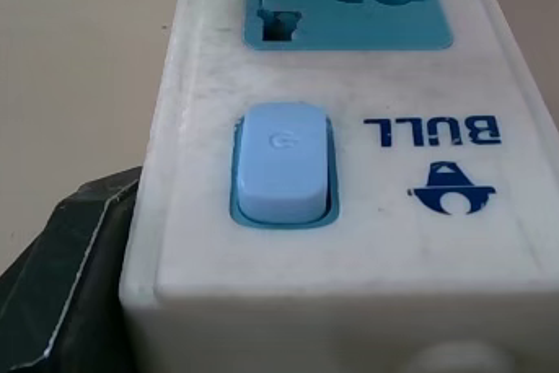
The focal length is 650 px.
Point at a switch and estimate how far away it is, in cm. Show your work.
Position in the image: (282, 163)
Endpoints: (233, 165), (331, 165)
Size in the image = 331 - 233 = 98 px
True size ~ 1.1 cm
Depth = focal length * true size / size in the image = 650 * 1.1 / 98 = 7.3 cm
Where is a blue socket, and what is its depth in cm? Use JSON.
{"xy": [352, 0], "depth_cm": 11.0}
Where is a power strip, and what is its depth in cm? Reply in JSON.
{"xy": [346, 144], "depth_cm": 8.1}
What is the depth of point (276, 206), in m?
0.071
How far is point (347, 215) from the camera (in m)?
0.073
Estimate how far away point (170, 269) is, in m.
0.066
